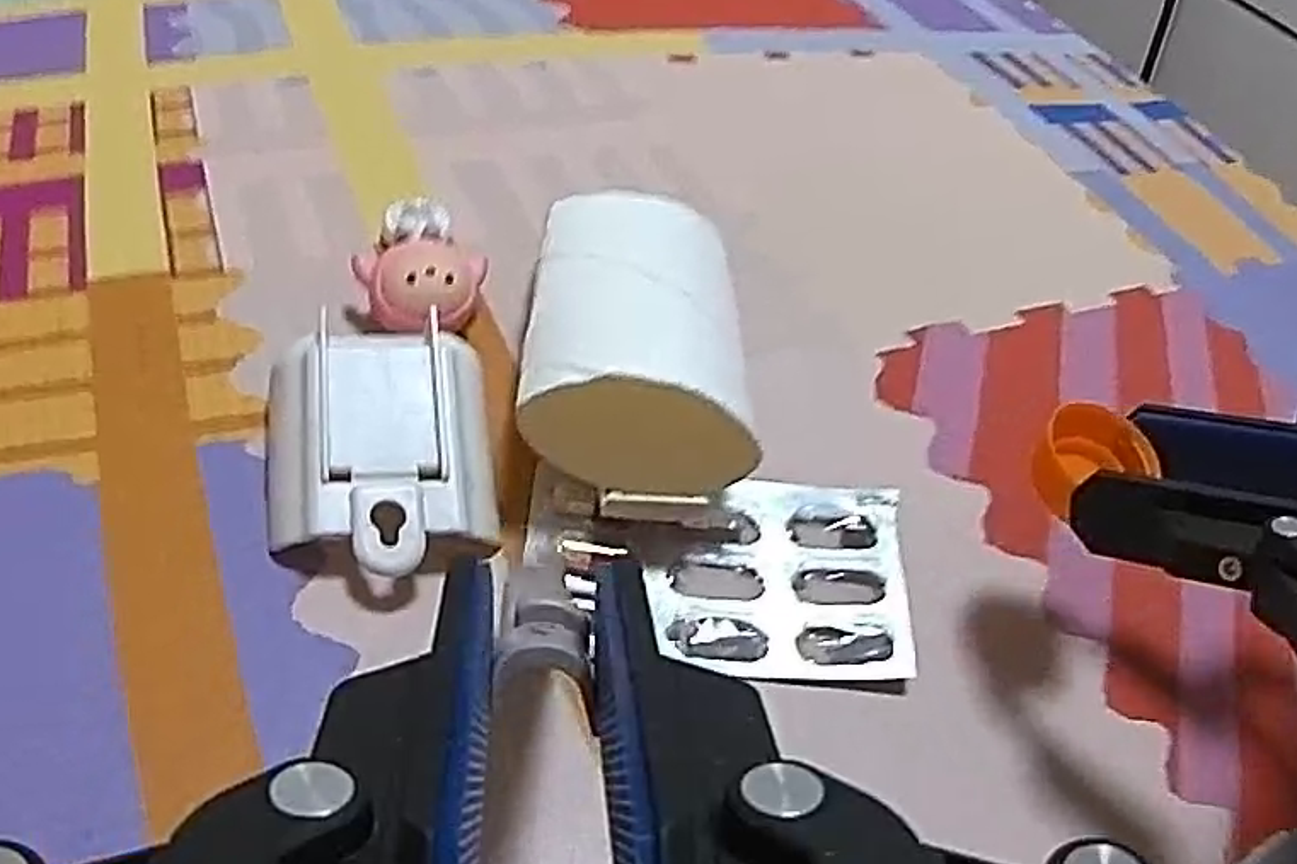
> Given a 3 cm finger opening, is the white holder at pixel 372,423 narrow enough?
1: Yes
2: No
2: No
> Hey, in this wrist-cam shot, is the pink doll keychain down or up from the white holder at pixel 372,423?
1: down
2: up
2: up
